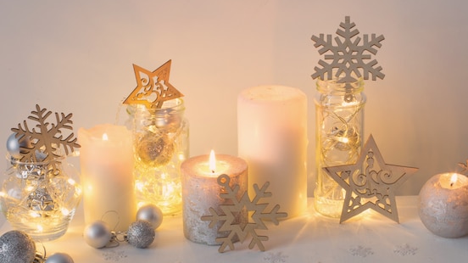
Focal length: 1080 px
1. For the log: distance between the lit candle with flame located at (x=108, y=176) and the carved wooden star located at (x=370, y=183) (metres)? Tell me briefly.
Close to 0.279 m.
2. What is the true 3D distance from the white pillar candle located at (x=275, y=143) to the glass jar located at (x=336, y=137) (metres)? Answer in a sentence.
My estimate is 0.068 m.
3. How far off is the carved wooden star located at (x=370, y=183) from whoever took this picture (metres)? Tell me briefly.
Roughly 1.155 m from the viewpoint.
